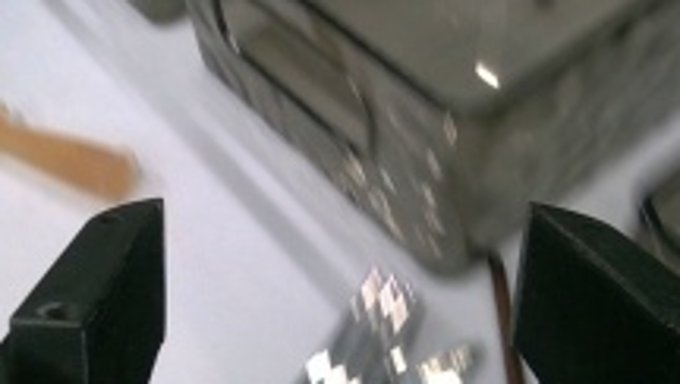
Seen from the camera, of the spot at pixel column 29, row 215 and the spot at pixel column 300, row 17 the further one is the spot at pixel column 29, row 215.
A string stretched from the spot at pixel column 668, row 366 to the spot at pixel column 672, row 338 would measure 0.3 cm.
As for the spot at pixel column 668, row 366 and the spot at pixel column 599, row 86, the farther away is the spot at pixel column 599, row 86.
From the camera's viewpoint, the closer of the spot at pixel column 67, row 102 and the spot at pixel column 672, row 338 is the spot at pixel column 672, row 338.
The spot at pixel column 121, row 11 sits 31.9 cm from the camera.
